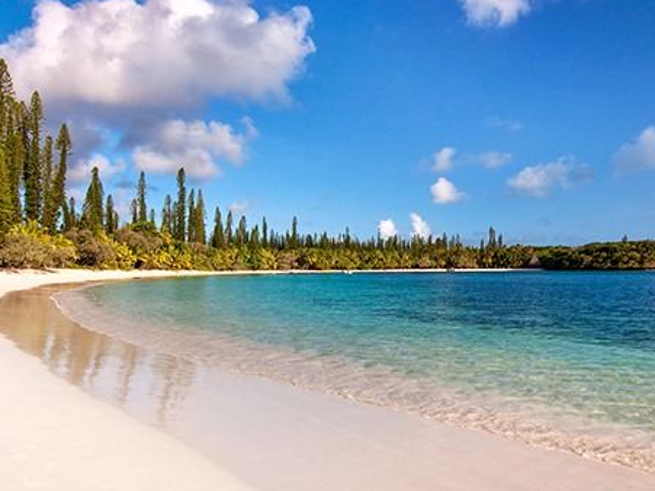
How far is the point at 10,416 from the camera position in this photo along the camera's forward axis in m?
6.20

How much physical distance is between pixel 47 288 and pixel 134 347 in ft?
99.7

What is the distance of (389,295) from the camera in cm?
4276

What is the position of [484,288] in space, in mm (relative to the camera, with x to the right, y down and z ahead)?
(19495, 5372, 56103)

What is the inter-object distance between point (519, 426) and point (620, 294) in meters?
46.2

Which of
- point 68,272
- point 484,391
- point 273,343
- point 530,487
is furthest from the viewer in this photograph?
point 68,272

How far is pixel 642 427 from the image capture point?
6749 millimetres

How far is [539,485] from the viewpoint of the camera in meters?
4.67

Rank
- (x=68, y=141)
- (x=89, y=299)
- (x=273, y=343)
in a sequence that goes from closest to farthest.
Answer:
(x=273, y=343) < (x=89, y=299) < (x=68, y=141)

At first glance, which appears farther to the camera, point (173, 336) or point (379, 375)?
point (173, 336)

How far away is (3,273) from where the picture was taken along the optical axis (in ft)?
144

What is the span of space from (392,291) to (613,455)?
44770 millimetres

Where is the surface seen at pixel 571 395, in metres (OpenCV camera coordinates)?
(4.71, 2.91, 8.62)

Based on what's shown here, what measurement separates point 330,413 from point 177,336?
10.1 metres

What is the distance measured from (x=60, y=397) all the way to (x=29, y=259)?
164ft

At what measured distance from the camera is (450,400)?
27.1 ft

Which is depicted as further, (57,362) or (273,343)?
(273,343)

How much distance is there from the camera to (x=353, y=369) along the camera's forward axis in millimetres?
11017

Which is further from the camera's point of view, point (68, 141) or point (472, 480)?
point (68, 141)

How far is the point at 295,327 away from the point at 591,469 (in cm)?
1474

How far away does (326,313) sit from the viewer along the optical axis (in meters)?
25.7

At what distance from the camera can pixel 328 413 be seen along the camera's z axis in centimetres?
726

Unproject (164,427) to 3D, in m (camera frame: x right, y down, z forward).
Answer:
(-2.15, 2.44, 6.17)
